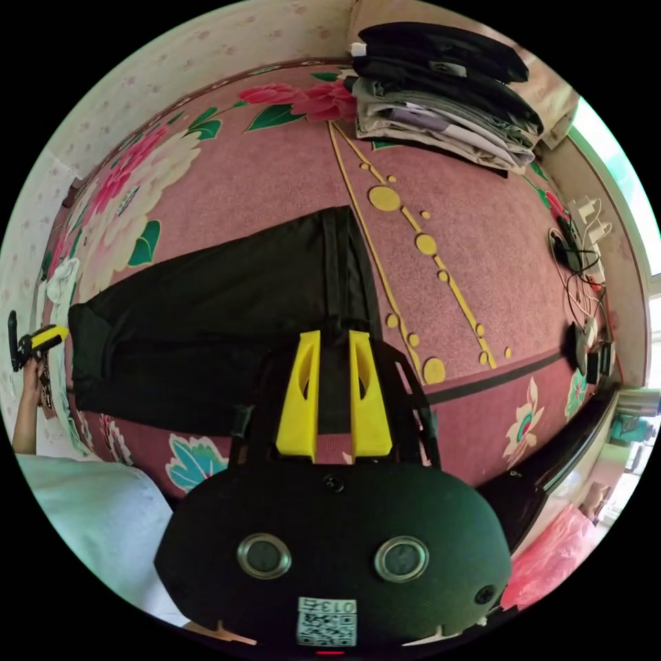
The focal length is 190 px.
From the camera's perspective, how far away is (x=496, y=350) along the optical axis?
10.85 inches

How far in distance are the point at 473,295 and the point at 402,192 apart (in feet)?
0.784

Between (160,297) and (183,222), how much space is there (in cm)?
17.6

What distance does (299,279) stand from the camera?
28.2 cm

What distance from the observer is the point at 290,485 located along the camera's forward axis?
44 millimetres

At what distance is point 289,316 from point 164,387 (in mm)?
279

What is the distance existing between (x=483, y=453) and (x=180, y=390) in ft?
1.919

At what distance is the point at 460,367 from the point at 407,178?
38.8 centimetres

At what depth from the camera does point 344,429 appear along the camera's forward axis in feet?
0.864

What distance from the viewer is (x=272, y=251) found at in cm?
28.8

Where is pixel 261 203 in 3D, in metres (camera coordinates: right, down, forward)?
(-0.136, -0.255, 0.306)

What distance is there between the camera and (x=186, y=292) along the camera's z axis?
287 mm

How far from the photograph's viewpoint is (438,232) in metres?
0.293

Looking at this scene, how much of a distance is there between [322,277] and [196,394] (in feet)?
0.932

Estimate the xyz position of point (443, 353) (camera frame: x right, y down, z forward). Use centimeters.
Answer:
(18.0, 2.9, 27.8)

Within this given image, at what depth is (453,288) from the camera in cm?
28.4

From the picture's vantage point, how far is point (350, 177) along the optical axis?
31.0cm

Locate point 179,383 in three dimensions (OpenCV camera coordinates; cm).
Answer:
(-27.0, 8.4, 27.2)
